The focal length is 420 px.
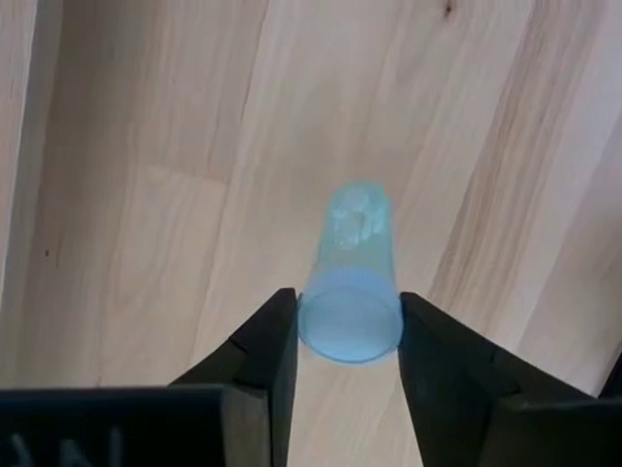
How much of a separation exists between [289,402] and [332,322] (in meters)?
0.03

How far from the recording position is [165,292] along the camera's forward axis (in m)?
0.18

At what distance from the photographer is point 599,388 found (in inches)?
7.56

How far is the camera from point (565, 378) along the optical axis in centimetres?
19.1

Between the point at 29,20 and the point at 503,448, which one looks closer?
the point at 503,448

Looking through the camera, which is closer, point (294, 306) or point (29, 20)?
point (294, 306)

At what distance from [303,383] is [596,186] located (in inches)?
6.02

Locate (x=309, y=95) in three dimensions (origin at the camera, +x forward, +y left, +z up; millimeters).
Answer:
(160, 1, 52)

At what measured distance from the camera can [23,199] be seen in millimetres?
133

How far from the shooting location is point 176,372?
195 mm

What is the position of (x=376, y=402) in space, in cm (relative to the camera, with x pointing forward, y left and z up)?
(19.6, -3.1, -8.0)

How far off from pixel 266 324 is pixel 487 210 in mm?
123

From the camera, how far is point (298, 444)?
0.20m

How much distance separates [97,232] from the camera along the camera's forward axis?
0.18 m

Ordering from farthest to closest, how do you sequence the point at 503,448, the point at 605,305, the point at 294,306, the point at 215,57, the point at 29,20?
the point at 605,305
the point at 215,57
the point at 29,20
the point at 294,306
the point at 503,448

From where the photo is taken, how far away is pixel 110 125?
16.5 centimetres

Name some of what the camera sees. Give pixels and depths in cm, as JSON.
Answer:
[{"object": "teal bottle", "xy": [349, 292], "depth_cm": 9.5}]

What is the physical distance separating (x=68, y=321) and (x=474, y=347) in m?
0.18
